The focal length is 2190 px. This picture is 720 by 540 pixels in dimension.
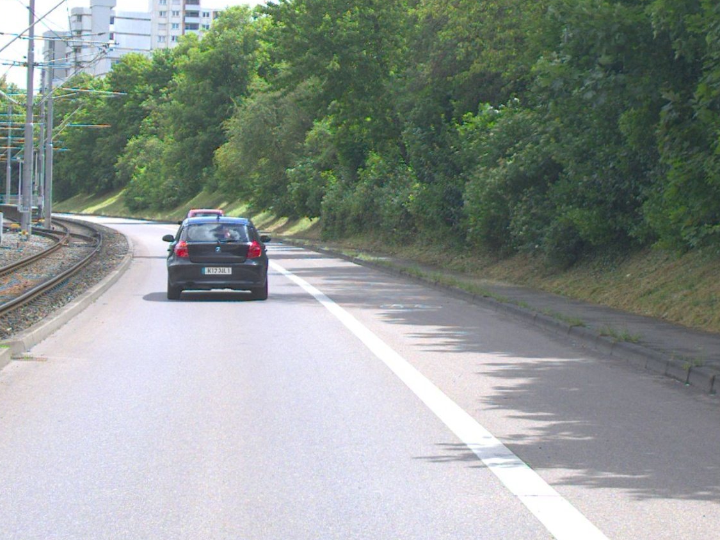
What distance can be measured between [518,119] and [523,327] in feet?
57.2

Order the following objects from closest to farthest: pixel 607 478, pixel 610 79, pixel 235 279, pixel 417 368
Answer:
pixel 607 478, pixel 417 368, pixel 610 79, pixel 235 279

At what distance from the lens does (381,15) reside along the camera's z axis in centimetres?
6929

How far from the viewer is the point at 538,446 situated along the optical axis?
48.5 feet

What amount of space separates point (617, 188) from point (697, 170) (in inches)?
222

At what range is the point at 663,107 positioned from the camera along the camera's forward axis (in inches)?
1307

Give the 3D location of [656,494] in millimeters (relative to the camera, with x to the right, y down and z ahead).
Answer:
(1647, 1244, 12268)

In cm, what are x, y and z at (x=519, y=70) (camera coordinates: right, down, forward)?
(328, -410, 4524)

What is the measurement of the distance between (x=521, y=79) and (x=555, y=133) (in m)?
9.66

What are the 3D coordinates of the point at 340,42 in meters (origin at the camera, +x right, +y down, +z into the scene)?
(-0.61, -7.09, 68.77)

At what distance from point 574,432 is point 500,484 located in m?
3.32

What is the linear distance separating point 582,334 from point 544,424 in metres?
11.3

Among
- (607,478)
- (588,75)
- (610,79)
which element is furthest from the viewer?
(588,75)

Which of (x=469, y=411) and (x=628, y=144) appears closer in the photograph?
(x=469, y=411)

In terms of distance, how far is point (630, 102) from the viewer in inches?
1447

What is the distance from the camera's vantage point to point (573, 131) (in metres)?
39.6

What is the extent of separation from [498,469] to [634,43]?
2070 centimetres

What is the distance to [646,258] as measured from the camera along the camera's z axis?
122 ft

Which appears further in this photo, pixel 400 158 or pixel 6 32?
pixel 400 158

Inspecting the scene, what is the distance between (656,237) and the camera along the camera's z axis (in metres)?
35.9

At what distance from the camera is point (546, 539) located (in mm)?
10414

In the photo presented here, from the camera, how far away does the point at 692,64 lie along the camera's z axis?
109 ft
